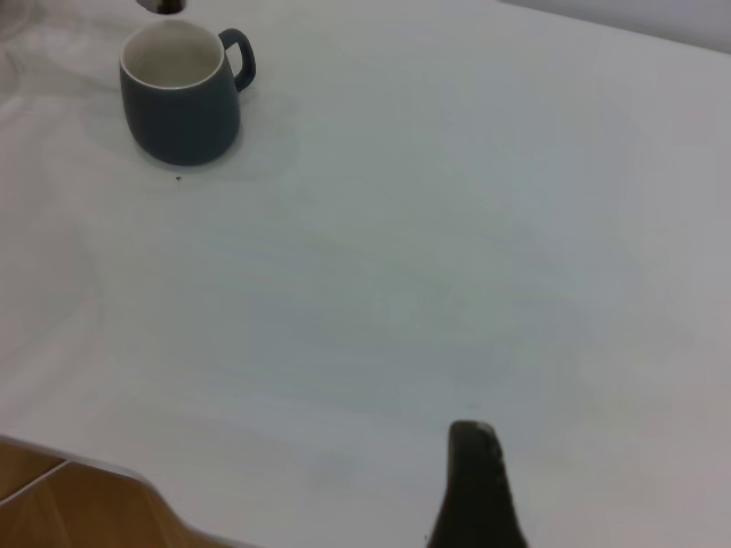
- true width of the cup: 9.3 centimetres
